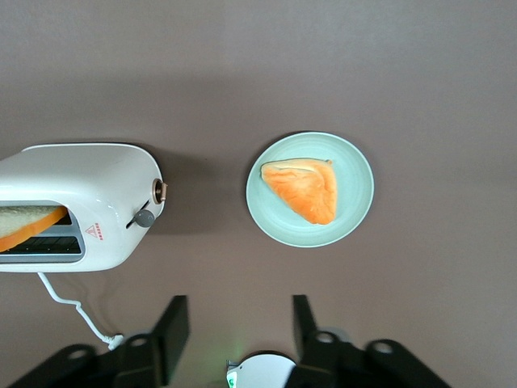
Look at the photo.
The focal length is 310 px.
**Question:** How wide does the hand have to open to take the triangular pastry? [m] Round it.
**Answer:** 0.10

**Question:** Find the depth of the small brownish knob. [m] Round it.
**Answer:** 0.48

